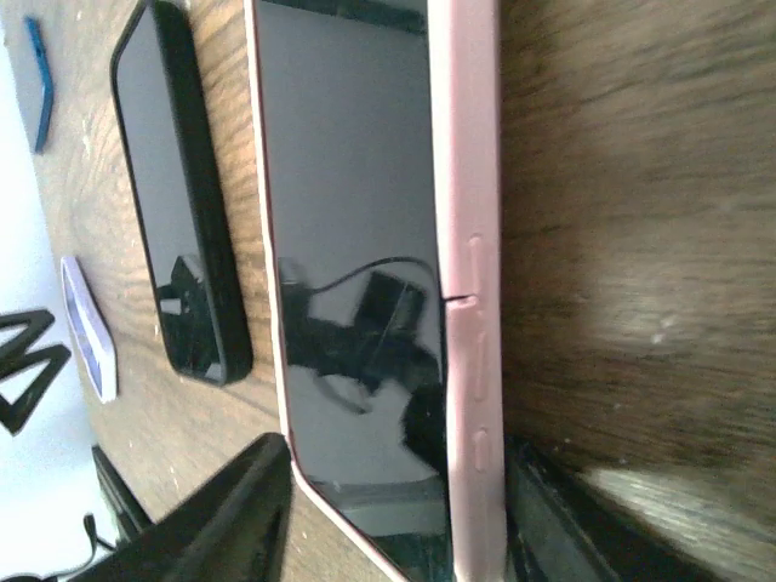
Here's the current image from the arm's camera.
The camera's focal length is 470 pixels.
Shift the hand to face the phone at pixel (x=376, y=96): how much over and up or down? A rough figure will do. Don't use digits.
Zero centimetres to the left / seven centimetres up
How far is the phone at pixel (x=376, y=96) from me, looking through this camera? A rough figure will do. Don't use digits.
Nine centimetres
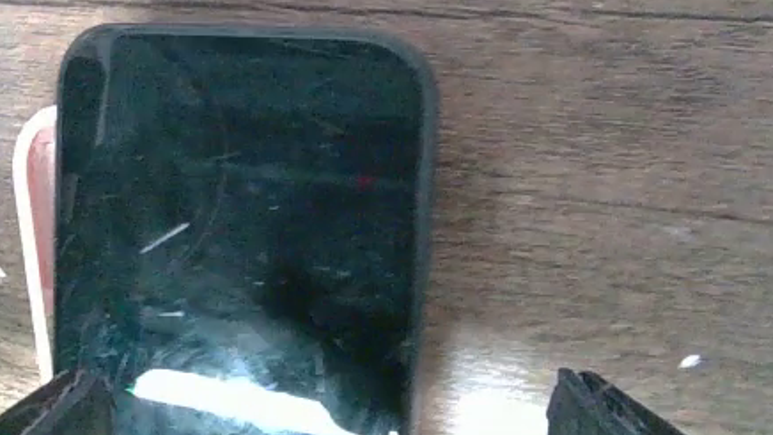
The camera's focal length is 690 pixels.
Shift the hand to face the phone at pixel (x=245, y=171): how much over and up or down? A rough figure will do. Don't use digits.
One centimetre to the left / two centimetres up
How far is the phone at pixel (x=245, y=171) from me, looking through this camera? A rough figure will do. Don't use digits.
Eleven centimetres
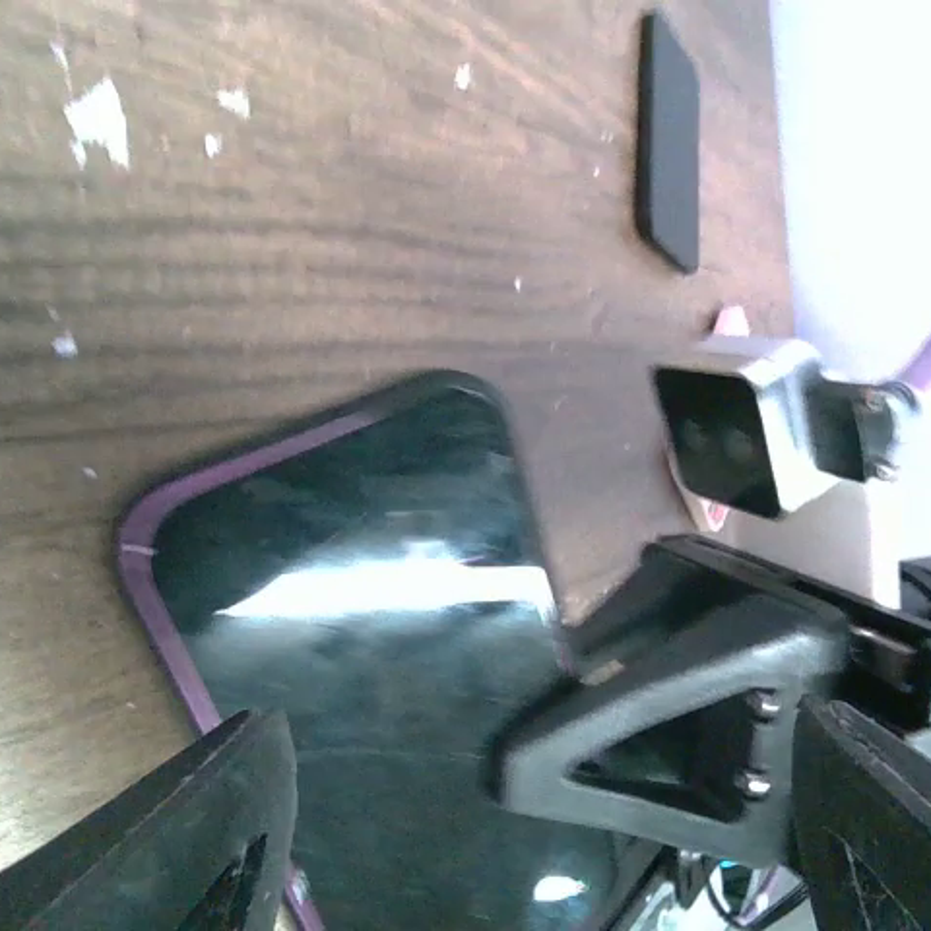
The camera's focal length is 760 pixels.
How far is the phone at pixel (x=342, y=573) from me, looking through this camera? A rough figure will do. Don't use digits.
Fifteen centimetres
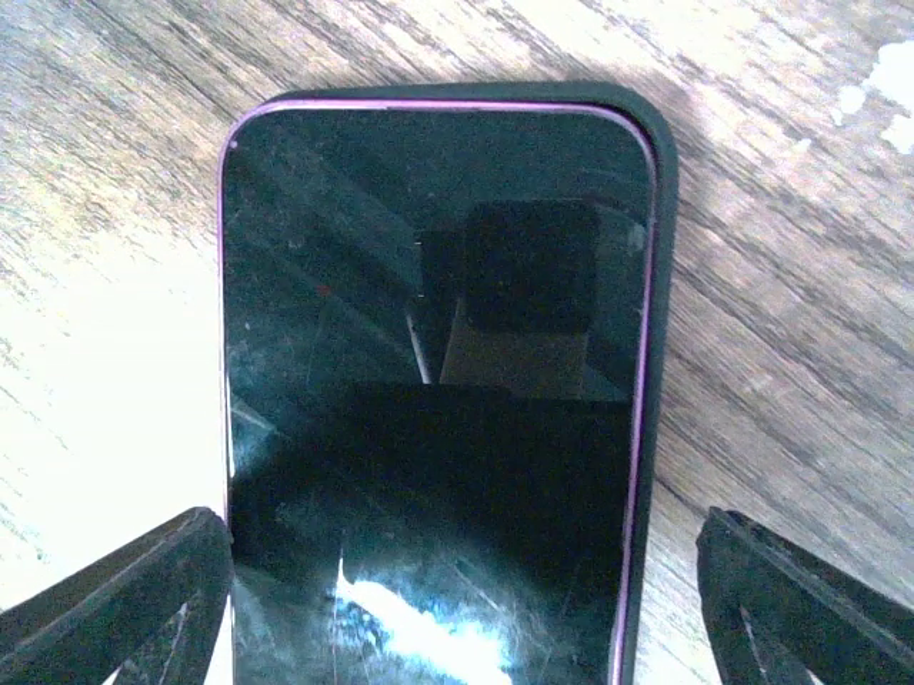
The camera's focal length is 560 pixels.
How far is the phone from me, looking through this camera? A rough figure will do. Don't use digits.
Nine centimetres
